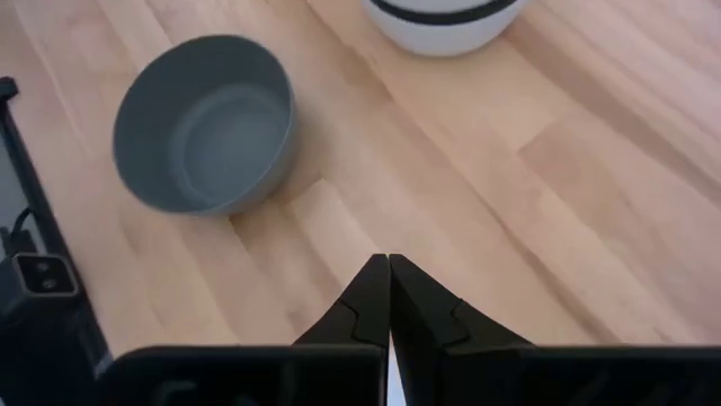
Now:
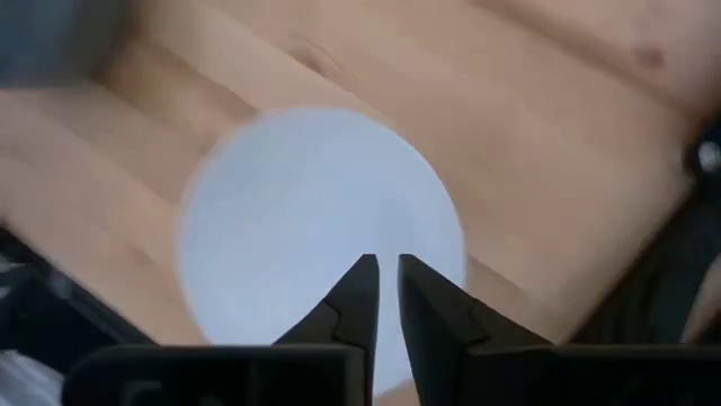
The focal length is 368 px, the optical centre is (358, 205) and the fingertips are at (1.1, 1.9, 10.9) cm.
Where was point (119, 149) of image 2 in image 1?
[218, 279]
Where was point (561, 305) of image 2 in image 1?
out of view
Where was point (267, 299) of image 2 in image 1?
out of view
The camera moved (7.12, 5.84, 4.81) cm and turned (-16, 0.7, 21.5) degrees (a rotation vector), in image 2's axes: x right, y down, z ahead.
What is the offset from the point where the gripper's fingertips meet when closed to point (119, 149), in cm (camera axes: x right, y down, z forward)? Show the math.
Match in image 1: (218, 279)
Lens distortion: small
Corrected for the turn = (218, 279) rotated by (16, -0.7, -21.5) degrees = (235, 223)
Disparity in x = 235 − 119 = 116 px
Pixels from centre = 235 − 358 = -123 px
Depth = (focal length × move right − pixels from centre × move ahead) / disparity = (368 × 7.12 − (-123) × 4.81) / 116 = (2620.16 − (-591.63)) / 116 = 3211.79 / 116 = 27.7 cm
Right of the camera ≈ -18.2 cm
Down from the camera ≈ -4.2 cm
Offset = (right, down, depth) − fingertips = (-18.2, -4.2, 27.7) − (1.1, 1.9, 10.9) = (-19.3, -6.1, 16.8) cm
Between the fingers? no
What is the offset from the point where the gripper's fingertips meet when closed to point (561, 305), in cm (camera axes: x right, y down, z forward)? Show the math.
Match in image 1: out of view, so can't triangulate
Depth by eye ≈ 22.3 cm
Right of the camera = (x − centre x) × depth / focal length = (561 − 358) × 22.3 / 368 = 12.3 cm
Down from the camera = (y − centre y) × depth / focal length = (305 − 205) × 22.3 / 368 = 6.1 cm
Offset = (right, down, depth) − fingertips = (12.3, 6.1, 22.3) − (1.1, 1.9, 10.9) = (11.2, 4.2, 11.4) cm
Between the fingers? no
